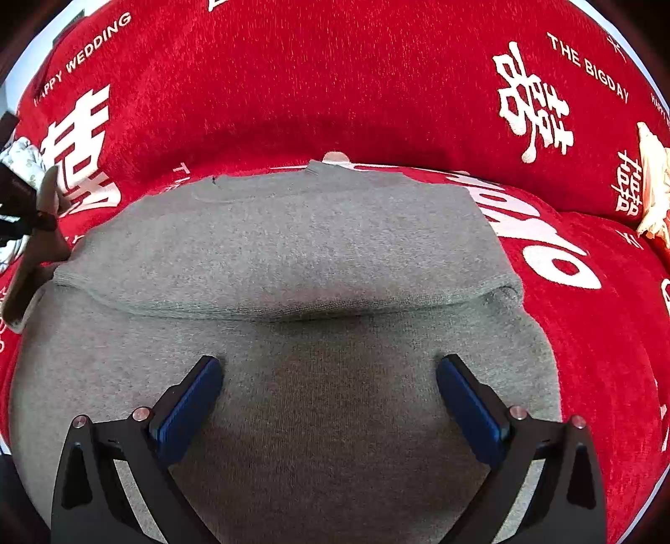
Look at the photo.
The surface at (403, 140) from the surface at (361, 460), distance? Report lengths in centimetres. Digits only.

33.8

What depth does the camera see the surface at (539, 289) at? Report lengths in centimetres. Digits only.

14.4

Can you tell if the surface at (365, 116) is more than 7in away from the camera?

yes

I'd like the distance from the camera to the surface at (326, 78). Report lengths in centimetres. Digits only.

23.5

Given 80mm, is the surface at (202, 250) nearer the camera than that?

no

